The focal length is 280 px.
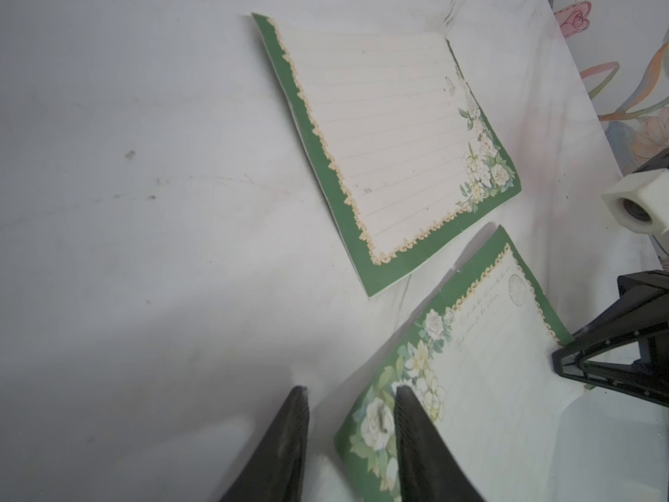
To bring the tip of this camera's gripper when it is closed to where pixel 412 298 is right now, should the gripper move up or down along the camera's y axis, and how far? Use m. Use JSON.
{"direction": "up", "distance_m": 0.026}

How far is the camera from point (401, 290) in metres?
0.135

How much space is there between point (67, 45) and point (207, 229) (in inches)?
2.55

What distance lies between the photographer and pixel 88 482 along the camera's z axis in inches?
2.88

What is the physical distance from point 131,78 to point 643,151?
685 millimetres

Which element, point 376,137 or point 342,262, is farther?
point 376,137

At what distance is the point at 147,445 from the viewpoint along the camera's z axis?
80 mm

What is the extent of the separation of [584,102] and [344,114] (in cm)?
47.1

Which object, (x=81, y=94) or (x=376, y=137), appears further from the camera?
(x=376, y=137)

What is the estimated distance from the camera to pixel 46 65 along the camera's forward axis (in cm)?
8.6

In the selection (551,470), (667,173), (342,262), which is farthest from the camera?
(551,470)

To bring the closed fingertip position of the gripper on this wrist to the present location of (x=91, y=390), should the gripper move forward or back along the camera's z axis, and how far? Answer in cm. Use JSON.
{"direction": "back", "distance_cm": 1.9}

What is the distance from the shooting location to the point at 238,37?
4.70 inches

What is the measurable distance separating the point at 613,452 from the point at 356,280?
0.261 meters

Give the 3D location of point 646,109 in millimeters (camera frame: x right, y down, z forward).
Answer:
(506, -214, 416)

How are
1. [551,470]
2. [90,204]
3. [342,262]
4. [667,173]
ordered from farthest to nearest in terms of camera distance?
[551,470] → [667,173] → [342,262] → [90,204]

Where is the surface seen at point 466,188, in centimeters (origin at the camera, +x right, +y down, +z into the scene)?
(8.7, -3.9, 18.0)

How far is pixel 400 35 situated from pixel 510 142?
128 millimetres

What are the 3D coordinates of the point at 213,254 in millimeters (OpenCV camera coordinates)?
(-40, 1, 97)

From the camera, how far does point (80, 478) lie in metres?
0.073

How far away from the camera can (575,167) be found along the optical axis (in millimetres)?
306

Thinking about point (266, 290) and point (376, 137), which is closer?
point (266, 290)

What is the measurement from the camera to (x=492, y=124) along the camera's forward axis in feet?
0.718

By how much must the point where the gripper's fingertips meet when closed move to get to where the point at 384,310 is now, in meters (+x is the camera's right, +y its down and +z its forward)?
(0.016, -0.023, 0.032)

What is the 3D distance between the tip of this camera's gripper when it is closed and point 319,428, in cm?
1.7

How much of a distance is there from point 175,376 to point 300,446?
0.138ft

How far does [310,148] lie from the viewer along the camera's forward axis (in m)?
0.125
